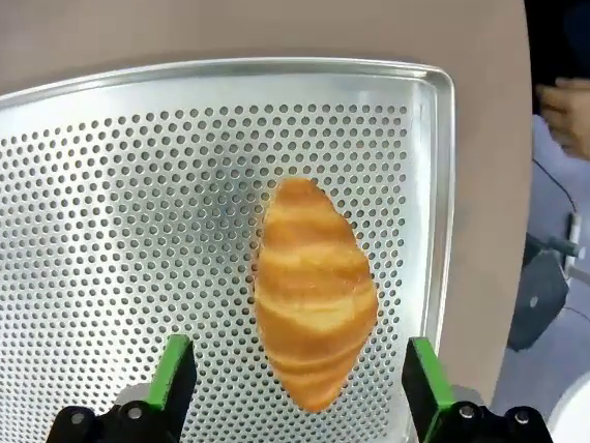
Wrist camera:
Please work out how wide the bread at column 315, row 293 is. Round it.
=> 6 cm
